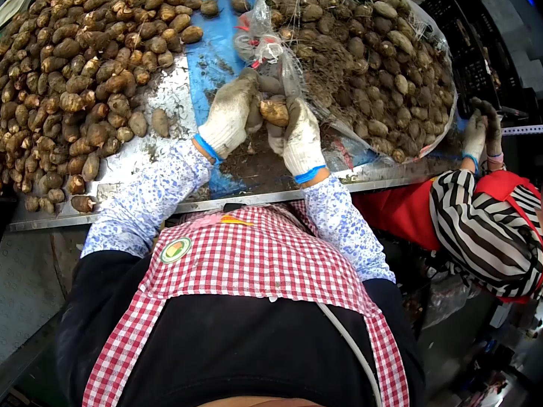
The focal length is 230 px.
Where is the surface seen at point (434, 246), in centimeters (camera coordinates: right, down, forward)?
(47.2, 12.1, 52.9)

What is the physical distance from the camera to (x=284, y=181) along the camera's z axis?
0.49m

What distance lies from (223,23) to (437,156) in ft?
2.44

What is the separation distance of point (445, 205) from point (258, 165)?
17.48 inches

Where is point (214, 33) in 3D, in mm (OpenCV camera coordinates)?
(-124, -418, 437)

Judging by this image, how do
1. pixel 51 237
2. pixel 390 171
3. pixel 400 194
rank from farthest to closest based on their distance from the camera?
pixel 51 237, pixel 400 194, pixel 390 171

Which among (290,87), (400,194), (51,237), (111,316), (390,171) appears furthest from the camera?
(51,237)

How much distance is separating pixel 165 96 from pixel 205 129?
23.7 centimetres

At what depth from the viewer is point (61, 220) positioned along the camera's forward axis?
376 millimetres

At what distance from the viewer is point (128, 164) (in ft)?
1.41

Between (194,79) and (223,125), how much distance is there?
0.794ft

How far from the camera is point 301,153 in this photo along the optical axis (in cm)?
32.8

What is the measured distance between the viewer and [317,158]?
1.107 feet

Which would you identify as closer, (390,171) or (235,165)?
(235,165)

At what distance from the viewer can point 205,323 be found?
0.15 m

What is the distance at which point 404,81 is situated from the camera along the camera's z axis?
410 millimetres

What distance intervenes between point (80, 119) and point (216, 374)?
527 mm

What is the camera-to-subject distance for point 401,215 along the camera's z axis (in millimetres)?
622

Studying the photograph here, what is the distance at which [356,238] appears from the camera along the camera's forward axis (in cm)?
34.4

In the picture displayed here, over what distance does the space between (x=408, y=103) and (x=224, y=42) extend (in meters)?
0.46

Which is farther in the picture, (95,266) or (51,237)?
(51,237)

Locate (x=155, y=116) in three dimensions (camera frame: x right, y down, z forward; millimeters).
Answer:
(-234, -182, 407)
